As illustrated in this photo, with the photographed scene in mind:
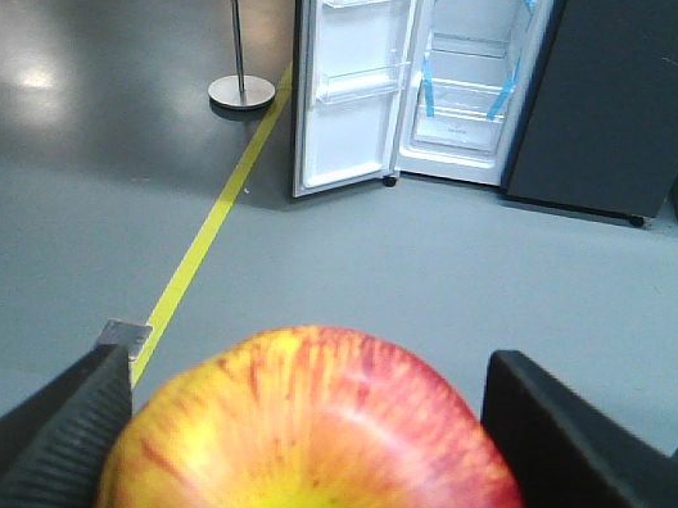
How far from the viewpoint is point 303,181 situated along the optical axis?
189.5 cm

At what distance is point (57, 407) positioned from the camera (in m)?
0.094

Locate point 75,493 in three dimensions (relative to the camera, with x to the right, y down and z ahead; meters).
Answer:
(-0.039, 0.035, 0.093)

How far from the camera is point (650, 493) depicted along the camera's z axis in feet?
0.243

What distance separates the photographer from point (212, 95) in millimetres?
2572

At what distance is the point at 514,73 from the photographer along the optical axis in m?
2.051

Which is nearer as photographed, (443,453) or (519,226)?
(443,453)

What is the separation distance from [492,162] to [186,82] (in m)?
1.410

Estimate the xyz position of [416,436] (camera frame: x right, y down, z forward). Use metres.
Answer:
(0.012, 0.029, 0.101)

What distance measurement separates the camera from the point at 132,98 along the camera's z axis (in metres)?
2.571

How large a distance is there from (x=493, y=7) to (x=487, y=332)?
128.7 cm

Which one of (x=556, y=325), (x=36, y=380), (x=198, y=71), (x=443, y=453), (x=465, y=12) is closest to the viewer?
(x=443, y=453)

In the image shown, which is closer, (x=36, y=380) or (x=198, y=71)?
(x=36, y=380)

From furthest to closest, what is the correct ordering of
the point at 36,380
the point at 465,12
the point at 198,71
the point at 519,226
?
1. the point at 198,71
2. the point at 465,12
3. the point at 519,226
4. the point at 36,380

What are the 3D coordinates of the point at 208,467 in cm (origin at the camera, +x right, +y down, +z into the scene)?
(-1.8, 2.9, 8.6)

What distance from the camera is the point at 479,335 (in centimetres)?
158.6

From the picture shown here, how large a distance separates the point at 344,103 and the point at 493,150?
1.743ft

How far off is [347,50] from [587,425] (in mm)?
1688

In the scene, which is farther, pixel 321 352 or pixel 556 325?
pixel 556 325

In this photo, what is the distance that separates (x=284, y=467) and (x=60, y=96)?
2.778 meters

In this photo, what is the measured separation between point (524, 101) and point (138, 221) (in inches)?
48.33

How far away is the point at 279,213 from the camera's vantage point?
190.6cm

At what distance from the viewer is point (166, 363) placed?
1.552m
